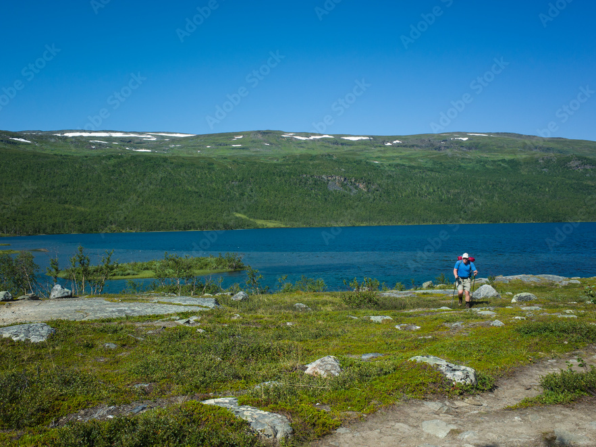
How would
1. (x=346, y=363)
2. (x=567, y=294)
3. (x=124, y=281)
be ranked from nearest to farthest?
1. (x=346, y=363)
2. (x=567, y=294)
3. (x=124, y=281)

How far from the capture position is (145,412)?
761 cm

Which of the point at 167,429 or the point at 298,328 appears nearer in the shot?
the point at 167,429

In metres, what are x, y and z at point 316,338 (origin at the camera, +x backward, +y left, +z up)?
(-16.24, -0.79, -4.90)

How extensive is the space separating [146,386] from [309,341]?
7145 mm

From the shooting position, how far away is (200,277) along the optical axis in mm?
78354

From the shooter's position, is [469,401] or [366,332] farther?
[366,332]

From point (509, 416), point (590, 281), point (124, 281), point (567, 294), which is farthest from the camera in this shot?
point (124, 281)

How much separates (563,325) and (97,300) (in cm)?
2765

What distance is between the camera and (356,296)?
96.9ft

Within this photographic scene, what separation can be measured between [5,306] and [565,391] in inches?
1081

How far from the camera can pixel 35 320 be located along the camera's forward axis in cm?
1846

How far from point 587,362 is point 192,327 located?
1457 centimetres

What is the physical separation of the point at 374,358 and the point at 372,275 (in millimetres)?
63719

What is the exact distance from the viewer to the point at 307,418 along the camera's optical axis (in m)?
7.87

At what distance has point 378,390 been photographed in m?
9.48

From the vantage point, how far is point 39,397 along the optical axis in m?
8.81

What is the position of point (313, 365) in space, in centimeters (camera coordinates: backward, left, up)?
(-1122, -44, -418)

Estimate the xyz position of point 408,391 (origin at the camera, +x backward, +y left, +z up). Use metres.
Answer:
(-9.47, -2.69, -4.14)

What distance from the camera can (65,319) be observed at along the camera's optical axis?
18836mm

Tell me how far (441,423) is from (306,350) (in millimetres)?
6511

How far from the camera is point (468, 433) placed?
7.60 m

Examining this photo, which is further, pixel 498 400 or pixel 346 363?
pixel 346 363
